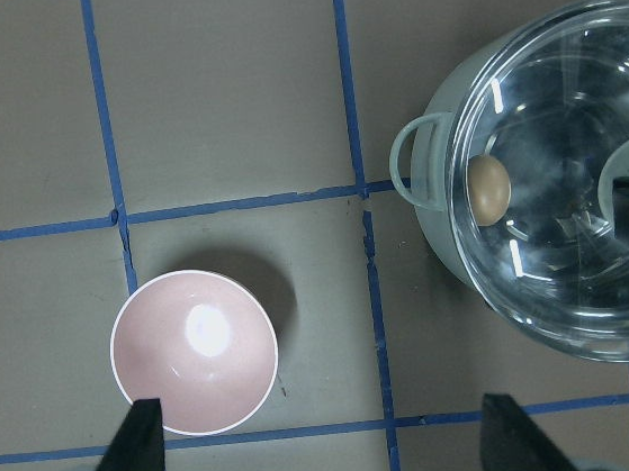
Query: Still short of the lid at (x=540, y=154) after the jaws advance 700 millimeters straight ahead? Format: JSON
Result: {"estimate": false}
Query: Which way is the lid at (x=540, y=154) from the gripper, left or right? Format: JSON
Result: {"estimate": "right"}
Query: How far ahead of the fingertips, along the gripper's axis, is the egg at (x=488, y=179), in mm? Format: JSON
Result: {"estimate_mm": 269}
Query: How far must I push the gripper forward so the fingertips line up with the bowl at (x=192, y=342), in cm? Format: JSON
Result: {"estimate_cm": 35.1}
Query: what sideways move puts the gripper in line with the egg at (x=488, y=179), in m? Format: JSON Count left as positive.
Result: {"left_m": -0.155}
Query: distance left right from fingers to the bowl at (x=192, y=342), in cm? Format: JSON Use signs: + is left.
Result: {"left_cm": 10.0}
